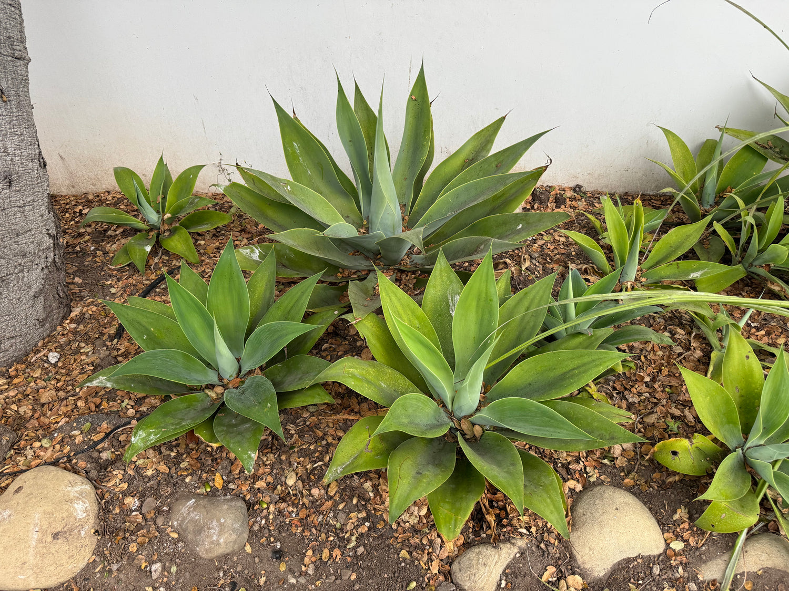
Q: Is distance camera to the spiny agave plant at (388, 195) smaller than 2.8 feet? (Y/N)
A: N
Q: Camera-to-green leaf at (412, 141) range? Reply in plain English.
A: Its depth is about 5.3 feet.
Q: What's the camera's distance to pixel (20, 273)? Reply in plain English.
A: About 5.0 feet.
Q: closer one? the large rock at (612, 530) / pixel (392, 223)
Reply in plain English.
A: The large rock at (612, 530) is nearer.
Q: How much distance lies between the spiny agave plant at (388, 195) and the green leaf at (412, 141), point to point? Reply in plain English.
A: Straight line: 0.9 feet.
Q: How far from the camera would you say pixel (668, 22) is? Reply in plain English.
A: Looks like 5.8 feet.
